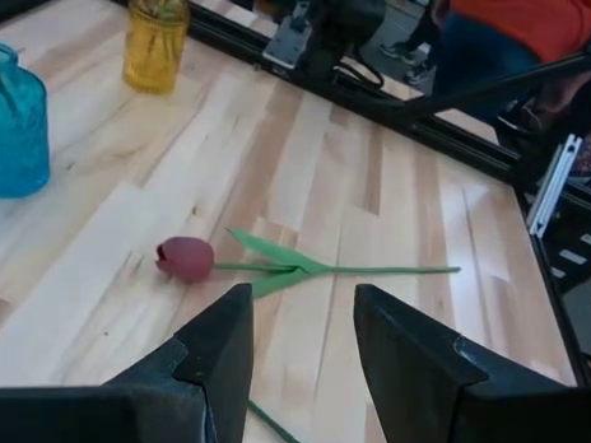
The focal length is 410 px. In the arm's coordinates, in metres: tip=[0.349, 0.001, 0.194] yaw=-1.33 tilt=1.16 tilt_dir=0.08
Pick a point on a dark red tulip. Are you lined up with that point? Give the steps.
Dark red tulip: pixel (186, 259)
Spot straight below the gripper: below the image
Gap right in the image ~ -0.015 m
Gap up in the image ~ 0.147 m
Image right, in the arm's axes = (cos(yaw), sin(yaw)) = (cos(-1.33), sin(-1.33)) = (0.238, -0.971)
Image up, in the arm's axes = (-sin(yaw), cos(yaw)) = (0.971, 0.238)
Move = gap right * image right + gap up * image up = -0.015 * (0.238, -0.971) + 0.147 * (0.971, 0.238) = (0.139, 0.050) m
Target = tip + move = (0.349, 0.001) + (0.139, 0.050) = (0.488, 0.051) m
Length of the move = sqrt(0.139**2 + 0.050**2) = 0.148 m
Lined up (within 0.02 m)? 0.148 >= 0.02, so no
